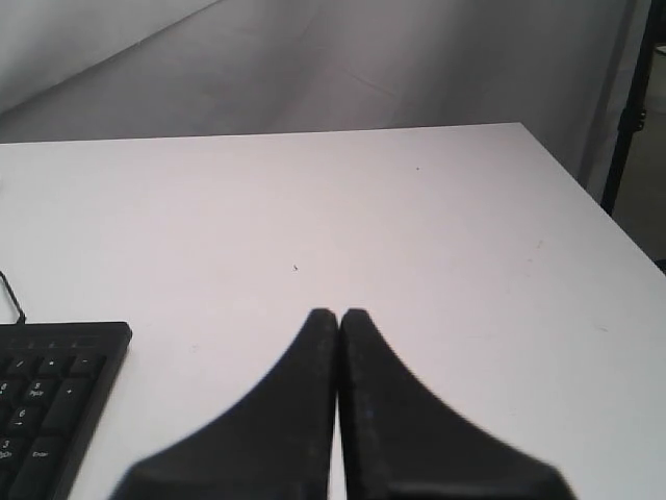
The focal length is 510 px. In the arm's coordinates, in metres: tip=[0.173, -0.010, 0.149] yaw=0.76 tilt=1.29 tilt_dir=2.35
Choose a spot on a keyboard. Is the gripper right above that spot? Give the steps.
Keyboard: at (58, 369)
Spot straight below the gripper: below the picture
Offset right in the picture: about -0.175 m
Offset up in the picture: about 0.132 m
Picture right, in the arm's axes = (cos(yaw), sin(yaw)) = (cos(0.76), sin(0.76)) = (0.725, 0.689)
Picture up, in the arm's axes = (-sin(yaw), cos(yaw)) = (-0.689, 0.725)
Move = offset right * picture right + offset up * picture up = -0.175 * (0.725, 0.689) + 0.132 * (-0.689, 0.725) = (-0.218, -0.025) m
Goal = tip + move = (0.173, -0.010) + (-0.218, -0.025) = (-0.045, -0.035) m
Length of the move = sqrt((-0.218)^2 + (-0.025)^2) = 0.219 m
Lined up (within 0.02 m)? 0.219 >= 0.02, so no
